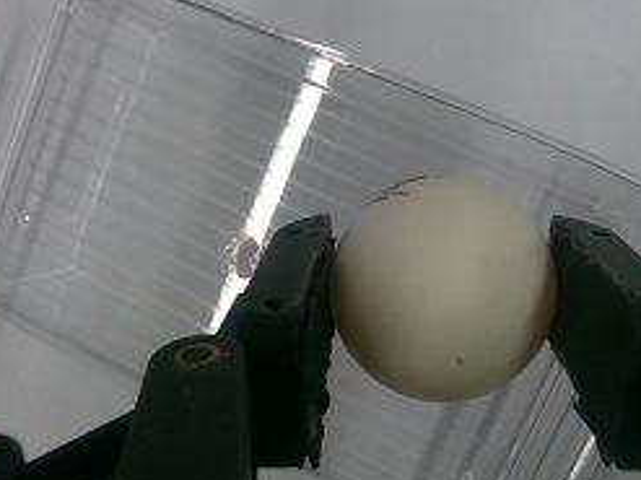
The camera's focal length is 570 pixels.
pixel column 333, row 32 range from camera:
22.9 cm
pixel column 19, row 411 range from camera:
28.9 cm
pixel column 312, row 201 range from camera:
23.7 cm
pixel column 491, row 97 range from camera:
21.3 cm
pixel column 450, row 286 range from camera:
7.8 cm
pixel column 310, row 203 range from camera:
23.7 cm
